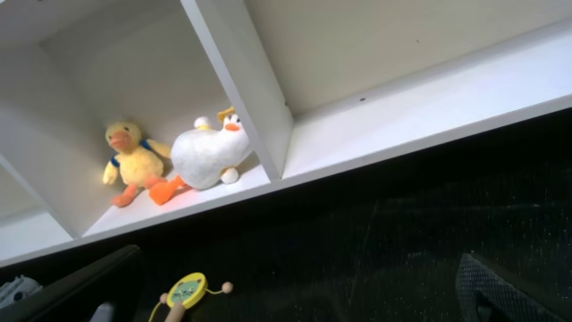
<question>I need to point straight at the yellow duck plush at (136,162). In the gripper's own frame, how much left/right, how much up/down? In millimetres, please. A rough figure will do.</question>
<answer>234 millimetres to the left / 134 millimetres down</answer>
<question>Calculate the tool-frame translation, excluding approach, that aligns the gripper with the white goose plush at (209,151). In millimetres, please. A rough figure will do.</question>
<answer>93 millimetres to the left / 74 millimetres down</answer>
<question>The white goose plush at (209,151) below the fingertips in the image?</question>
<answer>no</answer>
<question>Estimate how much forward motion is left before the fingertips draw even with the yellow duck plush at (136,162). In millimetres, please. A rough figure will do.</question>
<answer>322 millimetres</answer>
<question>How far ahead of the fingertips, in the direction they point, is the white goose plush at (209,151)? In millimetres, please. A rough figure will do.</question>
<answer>239 millimetres</answer>
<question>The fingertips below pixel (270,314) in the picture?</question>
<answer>no</answer>
